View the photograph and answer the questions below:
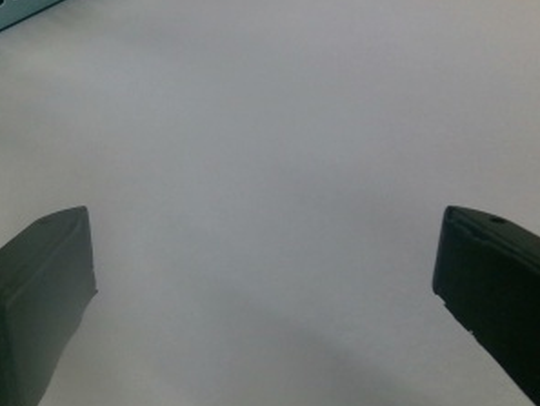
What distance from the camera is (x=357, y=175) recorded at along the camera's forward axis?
19.6cm

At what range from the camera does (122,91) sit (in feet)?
0.819

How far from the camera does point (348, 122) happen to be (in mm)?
222

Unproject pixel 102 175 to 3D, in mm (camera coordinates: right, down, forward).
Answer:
(-88, -14, 200)

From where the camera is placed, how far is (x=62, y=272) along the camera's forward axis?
2.94 inches

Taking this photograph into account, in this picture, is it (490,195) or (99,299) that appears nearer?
(99,299)

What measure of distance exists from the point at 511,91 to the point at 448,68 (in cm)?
3.8

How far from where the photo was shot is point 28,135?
0.736 feet

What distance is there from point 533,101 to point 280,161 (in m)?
0.144

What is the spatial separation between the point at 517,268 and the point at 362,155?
133mm

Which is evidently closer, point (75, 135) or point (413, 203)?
point (413, 203)

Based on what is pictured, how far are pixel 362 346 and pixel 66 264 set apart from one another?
107mm

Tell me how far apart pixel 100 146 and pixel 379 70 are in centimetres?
17.6

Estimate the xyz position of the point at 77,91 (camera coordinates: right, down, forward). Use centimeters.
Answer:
(-12.9, -7.5, 25.2)

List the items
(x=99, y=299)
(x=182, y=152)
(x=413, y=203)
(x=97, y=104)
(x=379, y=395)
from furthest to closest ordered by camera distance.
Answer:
(x=97, y=104), (x=182, y=152), (x=413, y=203), (x=99, y=299), (x=379, y=395)

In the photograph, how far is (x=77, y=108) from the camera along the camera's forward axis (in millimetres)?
240

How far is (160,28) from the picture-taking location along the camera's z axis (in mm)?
304

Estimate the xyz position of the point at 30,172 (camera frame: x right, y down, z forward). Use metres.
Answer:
(-0.132, -0.017, 0.203)

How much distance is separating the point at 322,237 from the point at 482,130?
0.110 meters

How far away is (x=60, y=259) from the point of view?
74mm

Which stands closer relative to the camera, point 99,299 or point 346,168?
point 99,299

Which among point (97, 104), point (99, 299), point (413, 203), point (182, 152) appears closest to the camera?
point (99, 299)

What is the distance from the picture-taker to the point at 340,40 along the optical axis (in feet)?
0.914
